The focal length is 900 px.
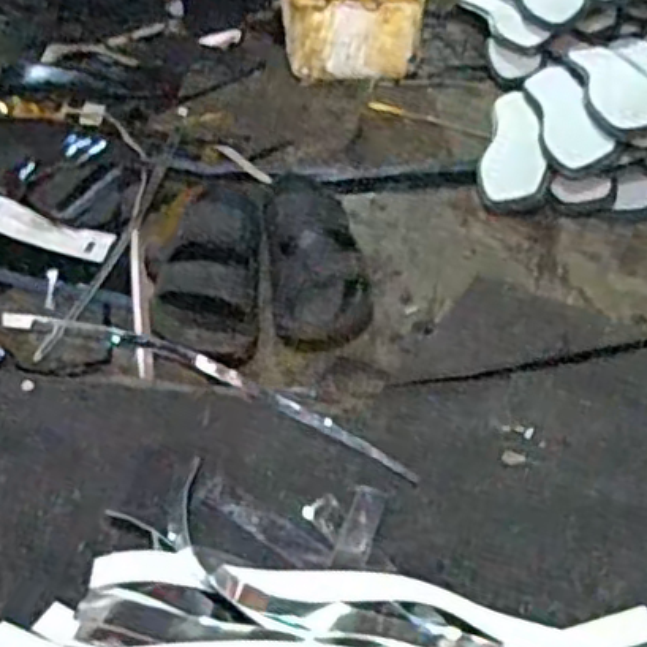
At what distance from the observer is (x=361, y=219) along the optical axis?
1.085 m

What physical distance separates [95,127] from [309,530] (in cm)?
69.1

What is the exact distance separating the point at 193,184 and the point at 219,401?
360 millimetres

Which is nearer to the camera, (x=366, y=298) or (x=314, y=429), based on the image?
(x=314, y=429)

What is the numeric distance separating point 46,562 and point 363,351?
374mm

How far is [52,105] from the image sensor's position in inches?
49.12

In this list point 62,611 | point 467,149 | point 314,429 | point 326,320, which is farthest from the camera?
point 467,149

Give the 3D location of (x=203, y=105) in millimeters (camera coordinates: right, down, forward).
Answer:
(-170, -308, 1263)

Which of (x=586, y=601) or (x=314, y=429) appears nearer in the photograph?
(x=586, y=601)

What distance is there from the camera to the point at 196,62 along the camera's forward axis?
1.333m

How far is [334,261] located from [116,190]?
301 millimetres

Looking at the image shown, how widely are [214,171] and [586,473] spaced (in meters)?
0.600

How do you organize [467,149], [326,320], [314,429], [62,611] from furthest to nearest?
[467,149] → [326,320] → [314,429] → [62,611]

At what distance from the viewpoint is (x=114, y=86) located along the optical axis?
1276 millimetres

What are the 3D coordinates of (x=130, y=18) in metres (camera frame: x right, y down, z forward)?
(-0.308, -0.486, 1.424)

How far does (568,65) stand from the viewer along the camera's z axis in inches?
48.26

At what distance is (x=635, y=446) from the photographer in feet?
2.730

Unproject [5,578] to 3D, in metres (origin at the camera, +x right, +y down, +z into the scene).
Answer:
(-0.261, 0.209, 0.740)

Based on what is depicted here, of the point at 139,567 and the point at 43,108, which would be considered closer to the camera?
the point at 139,567

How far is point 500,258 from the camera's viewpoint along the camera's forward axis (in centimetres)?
104.5

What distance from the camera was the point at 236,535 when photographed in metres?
0.750

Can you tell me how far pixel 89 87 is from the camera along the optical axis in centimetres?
127.2

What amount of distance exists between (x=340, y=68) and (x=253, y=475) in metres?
0.707
